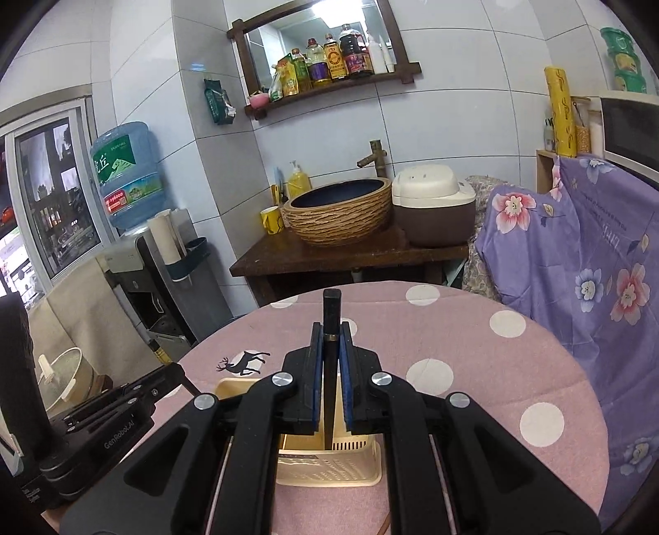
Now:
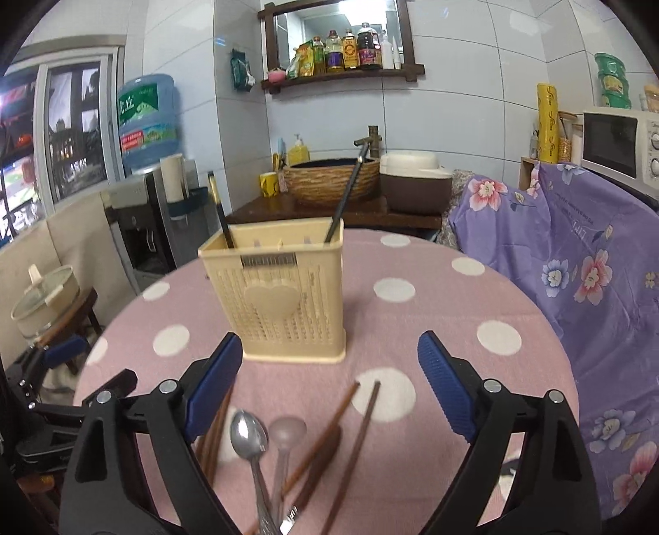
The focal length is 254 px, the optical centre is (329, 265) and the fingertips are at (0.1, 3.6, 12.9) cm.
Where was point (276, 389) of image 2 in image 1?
[314, 515]
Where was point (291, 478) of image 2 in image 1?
out of view
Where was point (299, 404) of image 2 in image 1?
[339, 529]
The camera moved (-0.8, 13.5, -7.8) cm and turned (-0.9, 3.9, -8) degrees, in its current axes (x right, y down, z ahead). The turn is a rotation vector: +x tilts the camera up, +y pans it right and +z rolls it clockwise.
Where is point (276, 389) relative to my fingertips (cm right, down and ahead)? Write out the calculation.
In image 1: (314, 515)
Lens distortion: too large to triangulate
Depth ≈ 26.3 cm
Right of the camera ≈ -6.2 cm
Down from the camera ≈ 14.2 cm
From the fingertips = (right, down, depth) − fingertips = (-6.2, 14.2, 26.3) − (0.1, 3.6, 12.9) = (-6.3, 10.6, 13.4) cm
Would closing now pinch that exact spot? no
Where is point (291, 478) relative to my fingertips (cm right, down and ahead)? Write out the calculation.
In image 1: out of view, so can't triangulate
Depth ≈ 16.5 cm
Right of the camera ≈ -3.4 cm
Down from the camera ≈ 19.0 cm
From the fingertips = (right, down, depth) − fingertips = (-3.4, 19.0, 16.5) − (0.1, 3.6, 12.9) = (-3.5, 15.4, 3.6) cm
Would closing now pinch that exact spot? no
